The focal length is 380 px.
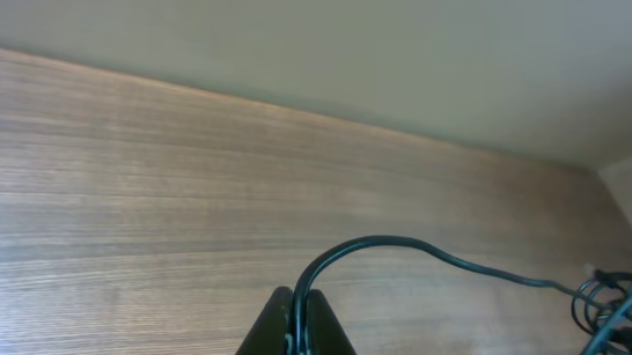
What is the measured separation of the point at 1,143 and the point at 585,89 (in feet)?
2.875

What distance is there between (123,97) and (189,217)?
0.593ft

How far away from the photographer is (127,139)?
1.432 feet

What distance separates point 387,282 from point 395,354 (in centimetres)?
8.9

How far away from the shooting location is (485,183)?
737 mm

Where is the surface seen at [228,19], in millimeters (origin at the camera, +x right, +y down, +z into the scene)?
(-107, -194, 452)

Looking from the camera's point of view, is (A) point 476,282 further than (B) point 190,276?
Yes

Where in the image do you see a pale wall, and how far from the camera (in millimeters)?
[394, 35], 514 millimeters

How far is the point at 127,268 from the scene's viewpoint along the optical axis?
0.367 meters

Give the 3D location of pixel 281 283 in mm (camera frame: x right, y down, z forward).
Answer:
(-40, 124, 437)

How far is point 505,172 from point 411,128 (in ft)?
0.796

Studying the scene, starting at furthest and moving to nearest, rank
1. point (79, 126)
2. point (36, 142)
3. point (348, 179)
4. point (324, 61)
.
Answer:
point (348, 179), point (324, 61), point (79, 126), point (36, 142)

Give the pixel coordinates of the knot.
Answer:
(625, 313)

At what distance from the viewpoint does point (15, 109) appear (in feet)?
1.289

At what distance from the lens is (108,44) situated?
454 millimetres

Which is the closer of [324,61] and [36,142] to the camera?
[36,142]

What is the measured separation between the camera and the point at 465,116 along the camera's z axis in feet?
2.317

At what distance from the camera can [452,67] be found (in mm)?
586

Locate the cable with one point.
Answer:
(394, 241)

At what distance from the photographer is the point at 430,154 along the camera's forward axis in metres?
0.701
